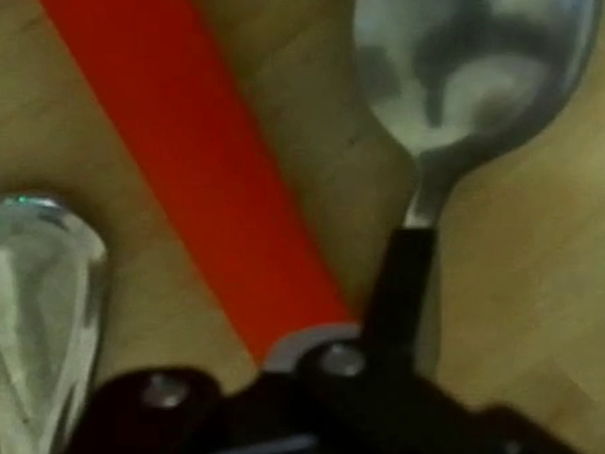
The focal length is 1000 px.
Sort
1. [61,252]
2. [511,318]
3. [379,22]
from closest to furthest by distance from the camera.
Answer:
1. [379,22]
2. [61,252]
3. [511,318]

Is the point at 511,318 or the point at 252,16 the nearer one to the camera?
the point at 252,16

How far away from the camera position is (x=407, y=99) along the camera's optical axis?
6.43 inches

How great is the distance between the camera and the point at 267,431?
116mm

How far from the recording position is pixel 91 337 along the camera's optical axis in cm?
19.5

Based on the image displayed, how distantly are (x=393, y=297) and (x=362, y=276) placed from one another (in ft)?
0.21

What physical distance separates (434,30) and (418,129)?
0.060ft

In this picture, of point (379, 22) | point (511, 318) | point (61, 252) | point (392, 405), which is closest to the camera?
point (392, 405)

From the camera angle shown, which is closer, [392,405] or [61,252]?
[392,405]

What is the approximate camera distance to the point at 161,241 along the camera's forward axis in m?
0.19

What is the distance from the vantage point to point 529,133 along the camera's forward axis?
16.6 cm

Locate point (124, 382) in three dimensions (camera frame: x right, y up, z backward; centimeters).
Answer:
(-1.8, -1.6, -11.5)

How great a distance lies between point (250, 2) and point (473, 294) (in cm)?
7.6

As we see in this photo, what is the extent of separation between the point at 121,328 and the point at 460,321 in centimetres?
6.5

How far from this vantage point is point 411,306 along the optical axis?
130 mm

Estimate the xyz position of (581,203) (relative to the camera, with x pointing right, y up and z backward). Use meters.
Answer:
(0.055, 0.004, -0.192)

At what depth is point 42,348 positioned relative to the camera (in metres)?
0.20

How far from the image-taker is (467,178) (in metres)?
0.19

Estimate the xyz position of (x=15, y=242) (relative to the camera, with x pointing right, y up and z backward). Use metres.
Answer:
(-0.047, -0.002, -0.182)

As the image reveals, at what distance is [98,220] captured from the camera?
186 mm

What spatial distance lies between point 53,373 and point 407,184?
0.07 meters

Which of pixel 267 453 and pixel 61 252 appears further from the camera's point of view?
pixel 61 252
